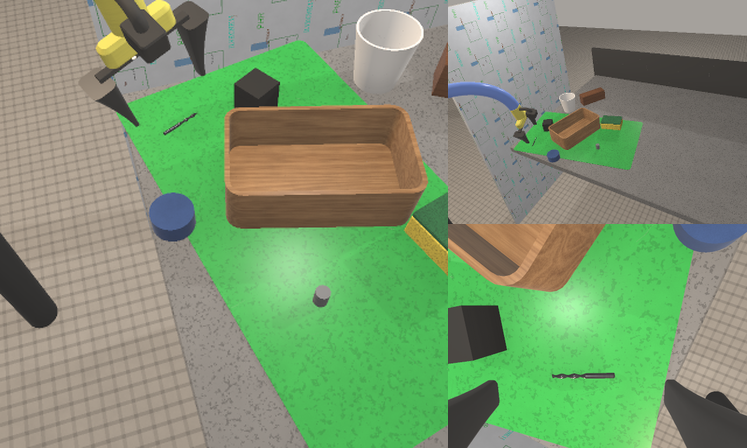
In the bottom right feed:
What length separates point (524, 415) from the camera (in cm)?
23.0

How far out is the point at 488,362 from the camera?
0.231 meters

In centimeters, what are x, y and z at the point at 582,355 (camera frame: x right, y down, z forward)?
(-1.4, 1.7, 20.7)

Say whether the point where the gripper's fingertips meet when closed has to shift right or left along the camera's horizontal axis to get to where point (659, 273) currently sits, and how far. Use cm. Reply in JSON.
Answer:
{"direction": "right", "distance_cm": 6.0}

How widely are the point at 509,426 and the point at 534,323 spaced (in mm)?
113

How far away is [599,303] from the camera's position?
0.648 feet

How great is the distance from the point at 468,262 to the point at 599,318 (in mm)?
105

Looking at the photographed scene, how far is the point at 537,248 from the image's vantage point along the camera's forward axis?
0.437 feet

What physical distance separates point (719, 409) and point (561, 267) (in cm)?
13.7

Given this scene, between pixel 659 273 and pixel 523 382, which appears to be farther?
pixel 523 382

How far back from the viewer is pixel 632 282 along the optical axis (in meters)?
0.189

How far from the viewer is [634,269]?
0.187 m

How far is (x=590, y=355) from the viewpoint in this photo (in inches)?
8.09

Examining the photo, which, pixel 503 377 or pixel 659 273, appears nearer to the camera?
pixel 659 273

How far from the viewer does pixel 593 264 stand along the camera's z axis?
194 millimetres

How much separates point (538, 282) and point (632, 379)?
0.368 ft

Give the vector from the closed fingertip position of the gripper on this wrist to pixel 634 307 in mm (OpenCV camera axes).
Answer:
(40, -58, 55)

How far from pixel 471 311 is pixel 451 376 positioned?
101 mm

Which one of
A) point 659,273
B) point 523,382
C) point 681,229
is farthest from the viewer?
point 523,382

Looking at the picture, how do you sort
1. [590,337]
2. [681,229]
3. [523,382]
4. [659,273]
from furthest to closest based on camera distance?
[523,382] > [590,337] > [659,273] > [681,229]

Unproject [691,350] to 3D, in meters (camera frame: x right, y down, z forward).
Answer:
(0.409, 0.065, 0.990)

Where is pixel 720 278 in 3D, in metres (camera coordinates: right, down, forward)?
(0.095, -0.045, 0.175)

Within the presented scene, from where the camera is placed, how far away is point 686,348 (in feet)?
0.614

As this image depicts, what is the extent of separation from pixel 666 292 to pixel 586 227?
0.079 metres

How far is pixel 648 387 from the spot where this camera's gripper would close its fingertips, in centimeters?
8.2

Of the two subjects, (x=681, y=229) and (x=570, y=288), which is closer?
(x=681, y=229)
